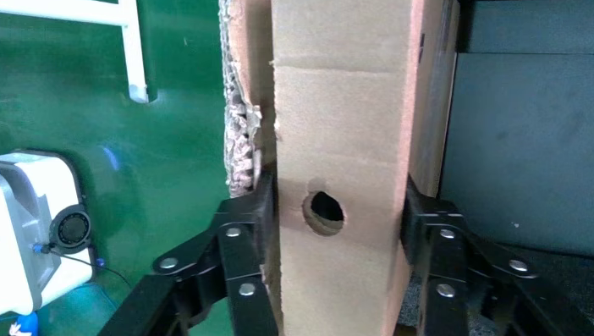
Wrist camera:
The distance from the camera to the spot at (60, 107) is 1392 millimeters.
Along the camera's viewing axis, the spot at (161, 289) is 99 millimeters out.
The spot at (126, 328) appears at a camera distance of 87 millimeters.
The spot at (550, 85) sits 285 millimeters from the camera.
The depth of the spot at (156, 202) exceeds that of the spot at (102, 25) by 181 millimeters.
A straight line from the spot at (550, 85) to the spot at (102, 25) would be 1248 millimeters long.
